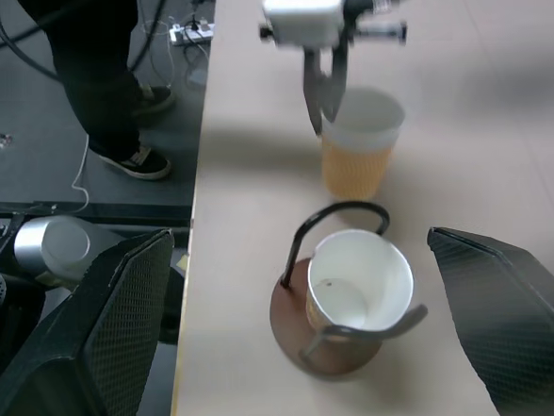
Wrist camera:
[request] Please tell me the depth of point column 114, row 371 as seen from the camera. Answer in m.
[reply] 0.065m
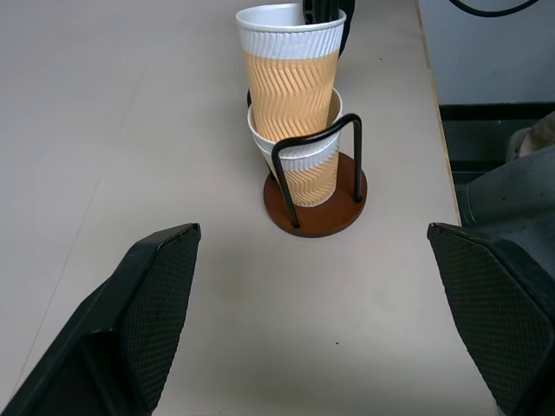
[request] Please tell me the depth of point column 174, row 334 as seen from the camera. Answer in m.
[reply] 0.081m
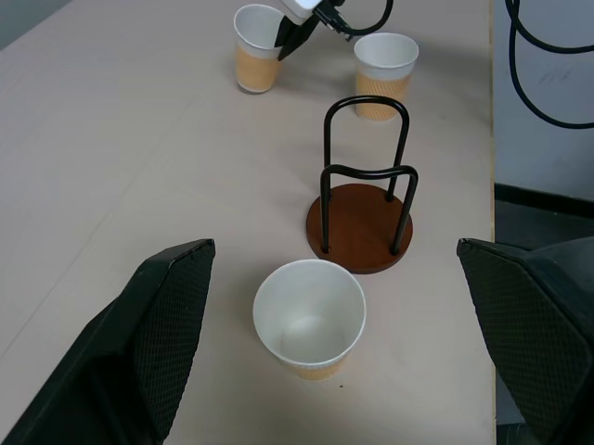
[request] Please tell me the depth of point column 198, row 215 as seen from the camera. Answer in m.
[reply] 0.385m
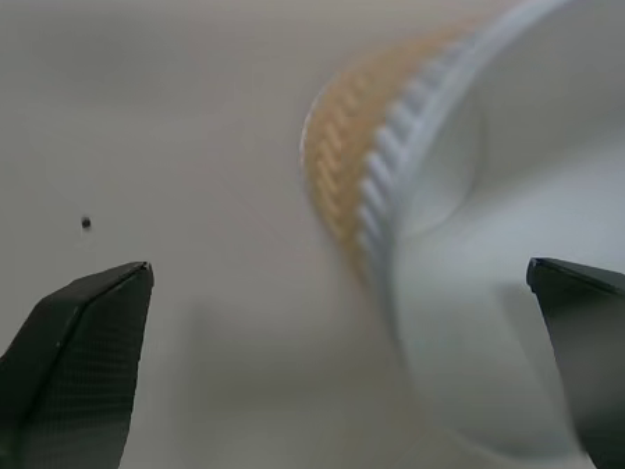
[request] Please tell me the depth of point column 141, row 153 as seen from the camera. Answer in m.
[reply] 0.143m
